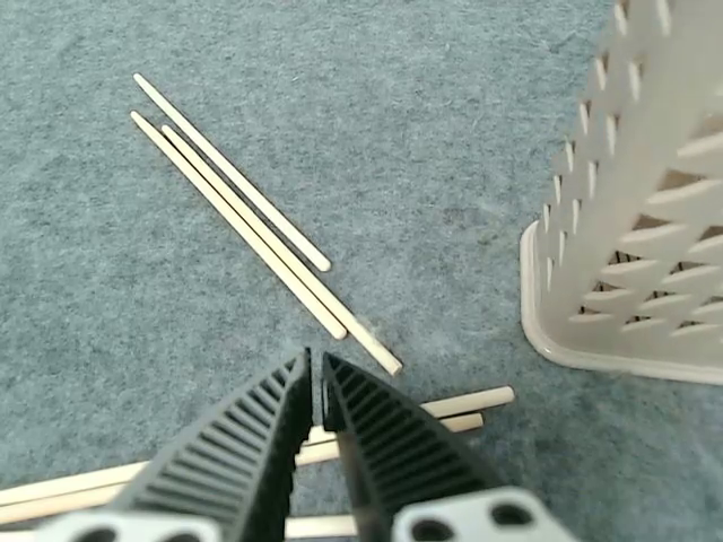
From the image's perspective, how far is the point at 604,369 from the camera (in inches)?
7.20

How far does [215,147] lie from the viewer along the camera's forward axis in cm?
25.9

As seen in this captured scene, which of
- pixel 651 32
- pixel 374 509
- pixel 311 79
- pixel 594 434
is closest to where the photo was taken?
pixel 374 509

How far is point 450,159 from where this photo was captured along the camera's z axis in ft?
0.804

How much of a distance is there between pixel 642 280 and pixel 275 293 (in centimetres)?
13.1

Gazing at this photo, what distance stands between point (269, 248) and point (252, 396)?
0.116 metres

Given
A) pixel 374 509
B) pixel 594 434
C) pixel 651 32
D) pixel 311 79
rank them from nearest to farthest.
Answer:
1. pixel 374 509
2. pixel 651 32
3. pixel 594 434
4. pixel 311 79

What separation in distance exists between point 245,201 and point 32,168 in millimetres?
115

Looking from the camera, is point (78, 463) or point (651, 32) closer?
point (651, 32)

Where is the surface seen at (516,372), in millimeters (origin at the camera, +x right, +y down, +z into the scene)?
(57, 36, 185)

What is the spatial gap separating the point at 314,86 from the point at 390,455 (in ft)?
0.777

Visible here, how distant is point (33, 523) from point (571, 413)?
0.599 feet

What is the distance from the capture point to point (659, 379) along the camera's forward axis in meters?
0.180

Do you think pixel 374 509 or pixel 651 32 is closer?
pixel 374 509

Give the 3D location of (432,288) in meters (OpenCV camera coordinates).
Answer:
(0.029, 0.006, 0.206)

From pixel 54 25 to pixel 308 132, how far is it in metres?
0.208

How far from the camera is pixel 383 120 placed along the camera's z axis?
0.862 feet

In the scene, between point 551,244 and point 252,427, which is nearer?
point 252,427

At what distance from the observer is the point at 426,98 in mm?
271

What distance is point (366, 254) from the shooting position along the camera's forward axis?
0.217m

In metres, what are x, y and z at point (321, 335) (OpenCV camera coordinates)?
(-0.015, 0.024, 0.196)

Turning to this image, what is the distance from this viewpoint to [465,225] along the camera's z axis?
22.2 cm

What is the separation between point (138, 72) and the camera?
0.982ft
